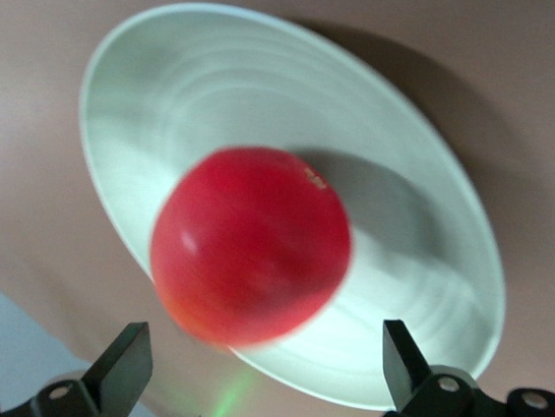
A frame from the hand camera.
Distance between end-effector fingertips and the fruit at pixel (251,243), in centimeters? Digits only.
5.2
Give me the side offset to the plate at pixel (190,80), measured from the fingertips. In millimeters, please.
36 to the left
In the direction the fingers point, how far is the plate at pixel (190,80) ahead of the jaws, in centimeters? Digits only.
3.0
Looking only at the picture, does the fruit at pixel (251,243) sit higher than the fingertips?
yes
